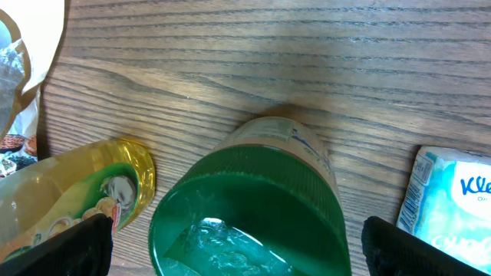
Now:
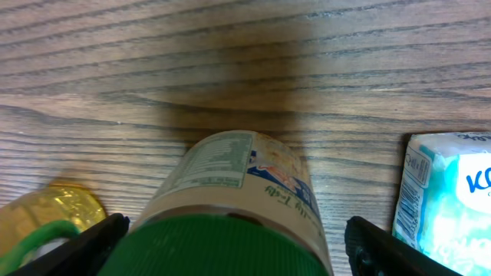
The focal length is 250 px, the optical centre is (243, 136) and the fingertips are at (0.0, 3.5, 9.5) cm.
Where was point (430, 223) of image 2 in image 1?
[426, 216]
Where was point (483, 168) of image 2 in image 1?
[475, 175]
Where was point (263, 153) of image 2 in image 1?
[302, 132]
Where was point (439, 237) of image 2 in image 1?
[434, 229]
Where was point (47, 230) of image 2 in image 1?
[119, 167]
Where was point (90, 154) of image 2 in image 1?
[158, 119]
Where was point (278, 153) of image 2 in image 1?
[312, 137]
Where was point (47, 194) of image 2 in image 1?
[118, 143]
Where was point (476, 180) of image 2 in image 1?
[469, 184]
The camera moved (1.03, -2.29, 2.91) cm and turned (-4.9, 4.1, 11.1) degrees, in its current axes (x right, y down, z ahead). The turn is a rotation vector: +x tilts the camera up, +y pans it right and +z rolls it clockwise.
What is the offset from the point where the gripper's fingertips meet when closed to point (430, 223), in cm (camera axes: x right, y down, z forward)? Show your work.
Match in image 1: (426, 216)
Lens distortion: small
Corrected for the turn = (426, 216) rotated by (4.9, -4.1, -11.1) degrees = (406, 158)
Parallax in y = 158 - 223 = -65 px
Pixels from centre = 158 - 136 = 22 px
Depth = (focal length * move down - pixels from centre * move ahead) / parallax = (250 * (-2.29) - 22 * 2.91) / (-65) = (-572.5 - 64.02) / (-65) = -636.52 / (-65) = 9.8 cm
Right of the camera = (x - centre x) * depth / focal length = (430 - 243) * 9.8 / 250 = 7.3 cm
Down from the camera = (y - centre y) * depth / focal length = (223 - 136) * 9.8 / 250 = 3.4 cm
Offset = (right, down, depth) - fingertips = (7.3, 3.4, 9.8) - (0.0, 3.5, 9.5) = (7.3, -0.1, 0.3) cm
Between the fingers? no
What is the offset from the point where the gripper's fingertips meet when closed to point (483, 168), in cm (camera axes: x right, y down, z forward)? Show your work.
Match in image 1: (475, 175)
Lens distortion: small
Corrected for the turn = (475, 175) rotated by (4.9, -4.1, -11.1) degrees = (444, 111)
Parallax in y = 111 - 168 = -57 px
Pixels from centre = 111 - 136 = -25 px
Depth = (focal length * move down - pixels from centre * move ahead) / parallax = (250 * (-2.29) - (-25) * 2.91) / (-57) = (-572.5 - (-72.75)) / (-57) = -499.75 / (-57) = 8.8 cm
Right of the camera = (x - centre x) * depth / focal length = (483 - 243) * 8.8 / 250 = 8.4 cm
Down from the camera = (y - centre y) * depth / focal length = (168 - 136) * 8.8 / 250 = 1.1 cm
Offset = (right, down, depth) - fingertips = (8.4, 1.1, 8.8) - (0.0, 3.5, 9.5) = (8.4, -2.4, -0.7) cm
Between the fingers? no
